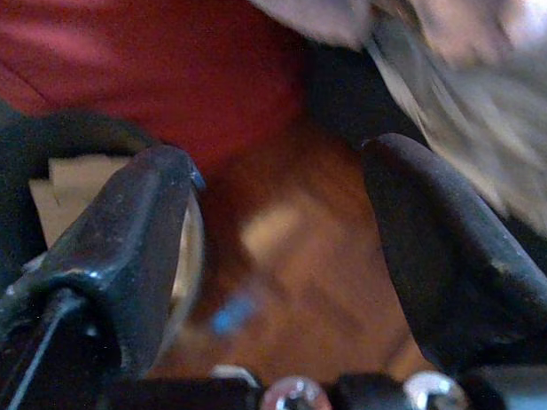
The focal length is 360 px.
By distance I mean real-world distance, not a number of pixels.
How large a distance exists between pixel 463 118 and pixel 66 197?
48.9 cm

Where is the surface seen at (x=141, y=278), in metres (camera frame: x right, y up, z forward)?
(-0.023, -0.012, 0.061)

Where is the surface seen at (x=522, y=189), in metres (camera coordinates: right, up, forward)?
(0.288, 0.018, 0.411)

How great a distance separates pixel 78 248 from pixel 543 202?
19.09 inches

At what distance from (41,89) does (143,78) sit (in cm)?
10.1

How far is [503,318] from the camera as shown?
0.183 ft

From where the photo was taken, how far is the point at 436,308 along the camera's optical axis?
0.220ft

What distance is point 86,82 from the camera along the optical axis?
37.0 cm

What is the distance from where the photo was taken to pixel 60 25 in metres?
0.310

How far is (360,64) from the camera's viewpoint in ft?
1.388

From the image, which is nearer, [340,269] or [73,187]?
[73,187]

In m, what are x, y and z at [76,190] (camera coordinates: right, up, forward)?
(-0.255, 0.019, 0.461)

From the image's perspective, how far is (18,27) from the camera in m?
0.294

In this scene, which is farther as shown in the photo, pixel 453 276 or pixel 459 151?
pixel 459 151

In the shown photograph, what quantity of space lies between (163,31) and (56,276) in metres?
0.382

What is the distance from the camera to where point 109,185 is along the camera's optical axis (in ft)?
0.227

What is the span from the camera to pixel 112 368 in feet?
0.204

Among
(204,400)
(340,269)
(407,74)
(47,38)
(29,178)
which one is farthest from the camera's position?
(340,269)

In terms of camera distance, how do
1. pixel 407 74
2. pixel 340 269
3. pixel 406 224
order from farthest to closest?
pixel 340 269 > pixel 407 74 > pixel 406 224

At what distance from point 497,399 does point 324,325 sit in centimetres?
59.1

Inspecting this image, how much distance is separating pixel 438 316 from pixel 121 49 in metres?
0.391

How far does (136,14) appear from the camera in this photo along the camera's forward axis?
0.343m

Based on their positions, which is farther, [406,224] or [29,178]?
[29,178]
